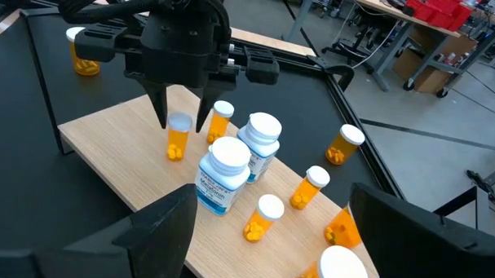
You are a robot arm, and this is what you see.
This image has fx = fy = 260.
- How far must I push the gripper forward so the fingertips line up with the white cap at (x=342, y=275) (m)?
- About 0.073 metres along the axis.
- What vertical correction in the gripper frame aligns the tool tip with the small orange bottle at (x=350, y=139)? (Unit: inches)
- It's 3.5 inches down in the gripper's frame.
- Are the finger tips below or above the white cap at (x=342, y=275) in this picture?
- In the picture, the finger tips are above the white cap at (x=342, y=275).
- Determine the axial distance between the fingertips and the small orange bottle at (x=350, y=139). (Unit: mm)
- I'd say 337 millimetres.
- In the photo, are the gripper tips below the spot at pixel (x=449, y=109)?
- Yes.
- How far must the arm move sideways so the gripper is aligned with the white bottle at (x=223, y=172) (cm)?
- Around 3.4 centimetres left.
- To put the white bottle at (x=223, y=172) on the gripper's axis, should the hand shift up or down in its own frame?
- Move the gripper down.
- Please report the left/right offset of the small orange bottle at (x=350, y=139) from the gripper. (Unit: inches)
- It's 6.5 inches right.
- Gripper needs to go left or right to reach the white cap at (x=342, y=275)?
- Right, I think.
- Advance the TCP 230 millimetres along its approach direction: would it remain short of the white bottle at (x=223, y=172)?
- no
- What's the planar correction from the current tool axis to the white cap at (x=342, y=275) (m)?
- Go 0.069 metres right and 0.123 metres down.
